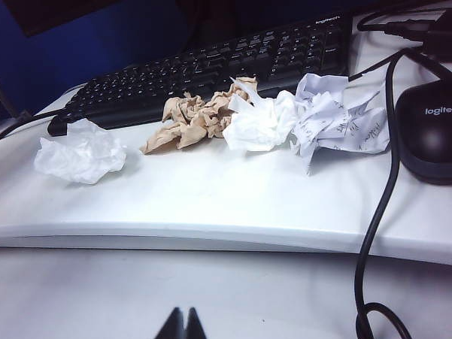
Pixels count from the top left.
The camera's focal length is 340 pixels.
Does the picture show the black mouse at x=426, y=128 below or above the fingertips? above
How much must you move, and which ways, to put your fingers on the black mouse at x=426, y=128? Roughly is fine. right by 0.13 metres; up by 0.00 metres; forward by 0.13 metres
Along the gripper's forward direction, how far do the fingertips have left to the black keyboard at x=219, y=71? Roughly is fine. 0.37 metres
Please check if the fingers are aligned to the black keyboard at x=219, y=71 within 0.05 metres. yep
